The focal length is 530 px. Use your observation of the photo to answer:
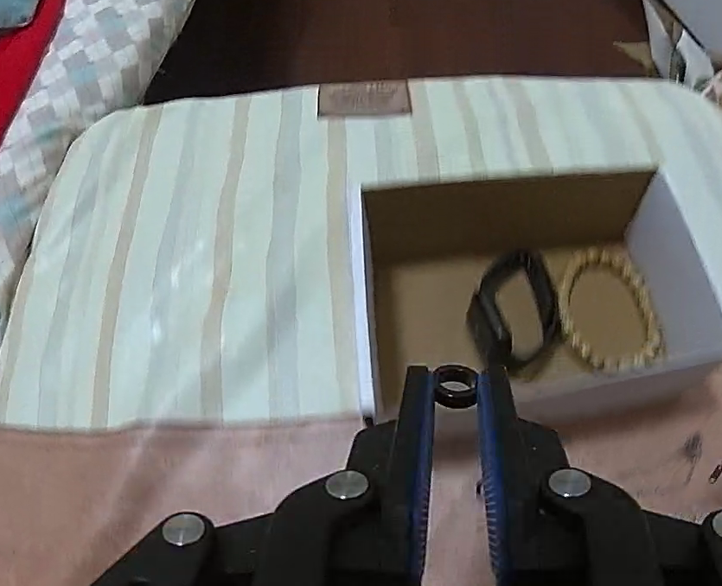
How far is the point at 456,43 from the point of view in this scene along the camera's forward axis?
115.3 centimetres

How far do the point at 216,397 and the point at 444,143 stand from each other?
9.34 inches

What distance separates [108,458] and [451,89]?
370 mm

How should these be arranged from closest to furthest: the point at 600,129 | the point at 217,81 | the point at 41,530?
the point at 41,530, the point at 600,129, the point at 217,81

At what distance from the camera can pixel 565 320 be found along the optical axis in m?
0.293

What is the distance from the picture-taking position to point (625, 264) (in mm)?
305

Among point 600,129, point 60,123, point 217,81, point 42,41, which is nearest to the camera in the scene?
point 600,129

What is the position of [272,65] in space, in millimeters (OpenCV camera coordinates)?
(-223, -527, 1158)

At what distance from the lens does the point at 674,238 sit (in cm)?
25.7

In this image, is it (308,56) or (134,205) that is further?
(308,56)

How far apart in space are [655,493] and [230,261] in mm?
293

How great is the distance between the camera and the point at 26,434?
291mm

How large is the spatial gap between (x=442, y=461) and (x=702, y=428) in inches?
6.08

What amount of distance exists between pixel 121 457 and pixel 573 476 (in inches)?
10.96

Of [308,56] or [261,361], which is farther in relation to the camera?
[308,56]

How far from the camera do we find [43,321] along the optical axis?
1.084 ft

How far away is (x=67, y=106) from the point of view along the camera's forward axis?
0.427 m

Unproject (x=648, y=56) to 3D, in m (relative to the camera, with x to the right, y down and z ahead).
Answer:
(0.511, -0.426, 0.783)

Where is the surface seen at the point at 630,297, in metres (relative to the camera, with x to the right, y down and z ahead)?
(0.167, 0.005, 0.300)

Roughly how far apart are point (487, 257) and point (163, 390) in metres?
0.216

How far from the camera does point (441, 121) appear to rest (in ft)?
1.272

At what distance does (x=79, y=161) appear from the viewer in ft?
1.309

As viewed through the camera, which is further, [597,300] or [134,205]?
[134,205]
